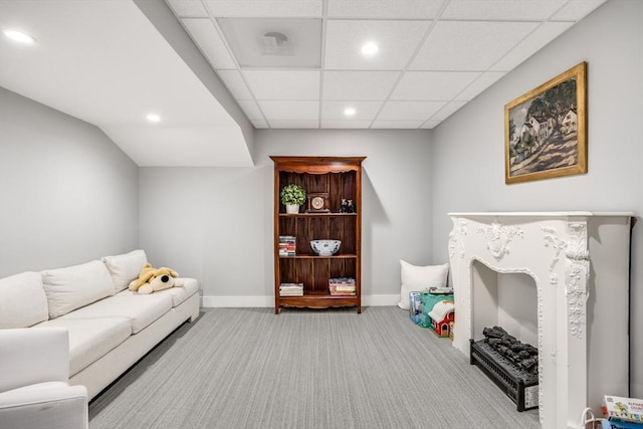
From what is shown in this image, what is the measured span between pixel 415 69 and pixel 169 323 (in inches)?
132

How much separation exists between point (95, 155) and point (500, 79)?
13.8 ft

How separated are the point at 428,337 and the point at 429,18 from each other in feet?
9.36

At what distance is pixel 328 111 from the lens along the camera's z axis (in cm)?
350

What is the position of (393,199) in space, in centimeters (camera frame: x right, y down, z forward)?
(102, -21, 430)

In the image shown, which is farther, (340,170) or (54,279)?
(340,170)

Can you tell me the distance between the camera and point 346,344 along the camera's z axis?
9.89 ft

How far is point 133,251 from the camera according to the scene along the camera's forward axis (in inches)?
151

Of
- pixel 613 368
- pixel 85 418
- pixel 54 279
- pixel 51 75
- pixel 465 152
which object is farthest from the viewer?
pixel 465 152

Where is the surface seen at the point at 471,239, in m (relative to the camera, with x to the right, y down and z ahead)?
(1.34, 0.22, 2.71)

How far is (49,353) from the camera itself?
5.32 feet

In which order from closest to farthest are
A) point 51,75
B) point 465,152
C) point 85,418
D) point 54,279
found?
1. point 85,418
2. point 51,75
3. point 54,279
4. point 465,152

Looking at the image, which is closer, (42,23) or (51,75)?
(42,23)

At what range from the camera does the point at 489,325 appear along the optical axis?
2.75 metres

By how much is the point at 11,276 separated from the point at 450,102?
13.9ft

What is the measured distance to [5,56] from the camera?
1.86m

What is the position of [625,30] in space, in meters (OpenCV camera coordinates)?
(1.65, -1.00, 1.65)

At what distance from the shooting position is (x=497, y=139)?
9.23ft

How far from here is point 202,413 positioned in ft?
6.54

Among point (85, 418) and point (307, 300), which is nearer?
point (85, 418)

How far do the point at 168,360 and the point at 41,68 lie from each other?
2431 millimetres

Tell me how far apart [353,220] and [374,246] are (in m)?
0.48

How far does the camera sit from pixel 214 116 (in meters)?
3.04
